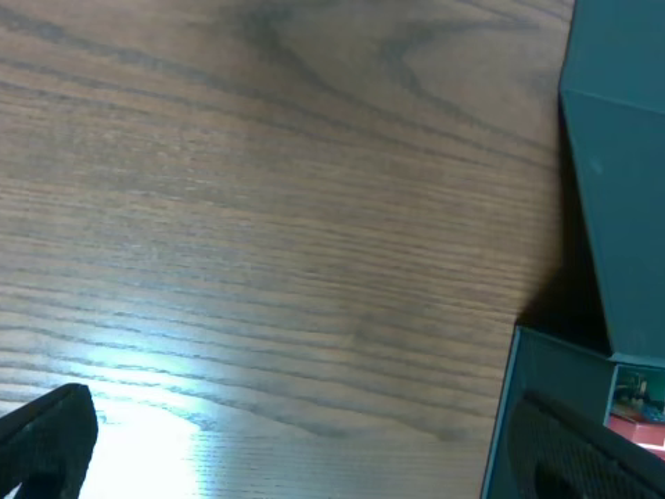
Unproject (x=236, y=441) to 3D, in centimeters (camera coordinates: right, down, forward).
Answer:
(-6.2, 12.4, 28.5)

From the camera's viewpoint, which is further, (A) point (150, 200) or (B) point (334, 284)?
(B) point (334, 284)

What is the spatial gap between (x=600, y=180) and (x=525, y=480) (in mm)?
254

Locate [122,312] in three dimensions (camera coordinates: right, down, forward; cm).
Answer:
(-12.8, 3.8, 26.5)

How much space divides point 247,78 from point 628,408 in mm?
307

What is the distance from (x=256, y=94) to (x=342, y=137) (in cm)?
6.0

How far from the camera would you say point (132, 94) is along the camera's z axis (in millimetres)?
258

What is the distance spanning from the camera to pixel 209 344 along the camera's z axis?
0.28 m

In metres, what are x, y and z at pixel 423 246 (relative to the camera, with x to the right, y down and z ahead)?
(0.059, -0.002, 0.304)

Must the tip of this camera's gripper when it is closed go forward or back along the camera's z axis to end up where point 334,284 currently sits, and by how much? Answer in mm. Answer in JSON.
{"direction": "forward", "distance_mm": 198}

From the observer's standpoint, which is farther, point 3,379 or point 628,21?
point 628,21

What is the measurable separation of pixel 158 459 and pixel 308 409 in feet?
0.33

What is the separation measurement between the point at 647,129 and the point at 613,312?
150 millimetres

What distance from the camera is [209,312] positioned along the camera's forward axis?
27.6cm

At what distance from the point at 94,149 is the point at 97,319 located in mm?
102

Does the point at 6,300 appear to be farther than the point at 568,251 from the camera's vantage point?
No

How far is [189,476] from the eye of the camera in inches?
11.03

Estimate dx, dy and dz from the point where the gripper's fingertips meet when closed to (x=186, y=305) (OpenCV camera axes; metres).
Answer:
(-0.083, 0.001, 0.178)

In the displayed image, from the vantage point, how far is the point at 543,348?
297 millimetres

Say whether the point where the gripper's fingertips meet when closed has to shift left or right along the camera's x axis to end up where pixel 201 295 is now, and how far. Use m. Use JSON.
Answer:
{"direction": "left", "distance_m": 0.073}

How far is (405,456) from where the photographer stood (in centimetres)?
31.2

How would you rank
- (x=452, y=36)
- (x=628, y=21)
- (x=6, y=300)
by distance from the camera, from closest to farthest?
(x=6, y=300) → (x=452, y=36) → (x=628, y=21)

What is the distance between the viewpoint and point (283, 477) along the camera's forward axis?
0.964ft

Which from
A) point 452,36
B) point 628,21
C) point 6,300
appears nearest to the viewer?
point 6,300

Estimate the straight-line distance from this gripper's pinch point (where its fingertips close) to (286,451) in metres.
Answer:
0.22

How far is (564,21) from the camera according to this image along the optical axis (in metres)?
0.32

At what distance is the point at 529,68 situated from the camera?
1.025ft
